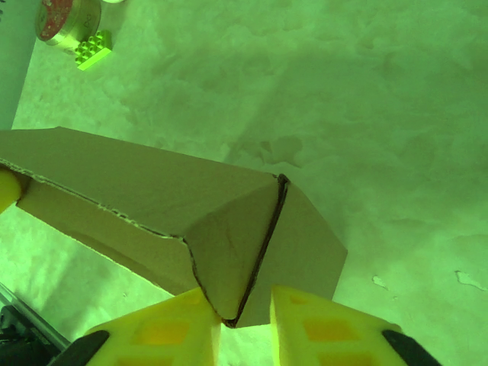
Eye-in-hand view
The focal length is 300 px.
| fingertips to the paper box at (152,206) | left by 25mm, then up by 32mm, then forward by 2mm |
